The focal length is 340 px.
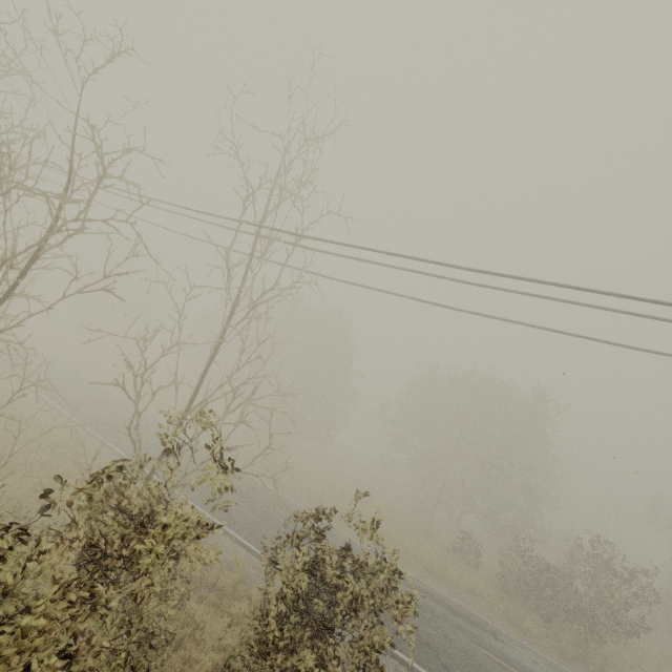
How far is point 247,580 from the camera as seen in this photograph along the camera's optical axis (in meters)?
12.0

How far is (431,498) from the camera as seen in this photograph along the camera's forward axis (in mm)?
34125

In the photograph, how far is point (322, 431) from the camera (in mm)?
34719

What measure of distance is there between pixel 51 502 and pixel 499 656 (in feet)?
57.9

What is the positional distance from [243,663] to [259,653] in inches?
63.6

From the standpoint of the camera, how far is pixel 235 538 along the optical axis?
14.1 metres

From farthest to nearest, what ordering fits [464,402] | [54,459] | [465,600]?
1. [464,402]
2. [465,600]
3. [54,459]

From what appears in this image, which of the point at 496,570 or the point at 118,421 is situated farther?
the point at 496,570

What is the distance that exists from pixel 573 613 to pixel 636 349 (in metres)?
20.8

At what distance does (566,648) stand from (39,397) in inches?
1250

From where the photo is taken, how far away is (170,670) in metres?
7.57

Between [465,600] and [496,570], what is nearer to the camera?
[465,600]

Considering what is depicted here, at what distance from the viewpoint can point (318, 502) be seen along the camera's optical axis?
76.6ft

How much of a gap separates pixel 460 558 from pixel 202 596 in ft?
66.2

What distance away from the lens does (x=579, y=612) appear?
1888 cm

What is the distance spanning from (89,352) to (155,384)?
441 inches

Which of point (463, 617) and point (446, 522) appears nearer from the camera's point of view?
point (463, 617)

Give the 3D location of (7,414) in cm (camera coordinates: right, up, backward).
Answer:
(-1584, -378, -1622)

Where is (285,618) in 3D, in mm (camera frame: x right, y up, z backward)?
(-990, -5501, -6531)

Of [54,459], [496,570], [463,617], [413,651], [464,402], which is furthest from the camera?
[464,402]
